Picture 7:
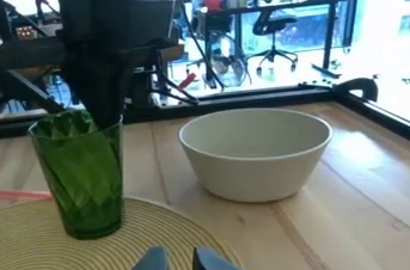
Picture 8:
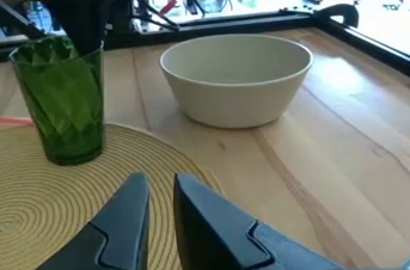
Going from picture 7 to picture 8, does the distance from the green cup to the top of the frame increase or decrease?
decrease
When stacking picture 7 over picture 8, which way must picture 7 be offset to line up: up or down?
up
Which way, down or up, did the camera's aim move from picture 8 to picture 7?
up
